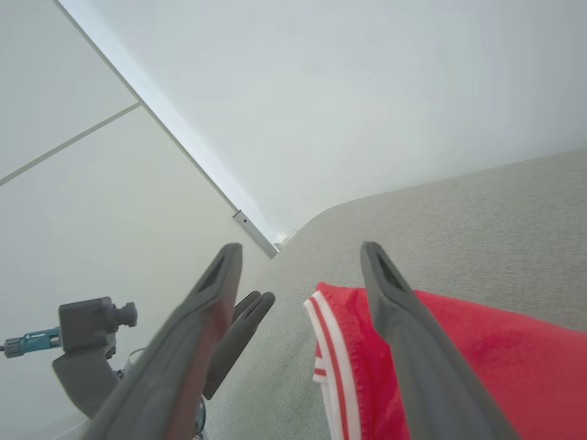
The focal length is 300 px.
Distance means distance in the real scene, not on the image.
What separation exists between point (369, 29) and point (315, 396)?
0.52 meters

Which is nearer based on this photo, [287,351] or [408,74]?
[287,351]

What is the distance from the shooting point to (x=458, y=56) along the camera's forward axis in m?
0.41

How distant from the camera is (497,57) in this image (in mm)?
382

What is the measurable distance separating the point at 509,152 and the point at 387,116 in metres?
0.21

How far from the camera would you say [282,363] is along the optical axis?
297 millimetres

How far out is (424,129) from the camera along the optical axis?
524 mm

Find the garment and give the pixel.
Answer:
(532,372)

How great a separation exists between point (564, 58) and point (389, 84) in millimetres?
244

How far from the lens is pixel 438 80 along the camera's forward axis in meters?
0.46

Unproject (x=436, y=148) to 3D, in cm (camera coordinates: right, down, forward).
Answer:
(26.2, -13.0, 53.4)

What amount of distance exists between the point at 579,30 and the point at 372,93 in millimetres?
296

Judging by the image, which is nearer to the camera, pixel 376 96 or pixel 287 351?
pixel 287 351

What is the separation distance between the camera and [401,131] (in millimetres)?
556

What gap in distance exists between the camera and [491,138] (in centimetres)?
45.8

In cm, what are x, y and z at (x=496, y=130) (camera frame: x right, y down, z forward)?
(31.5, -13.9, 44.3)

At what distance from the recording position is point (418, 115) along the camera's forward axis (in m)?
0.52
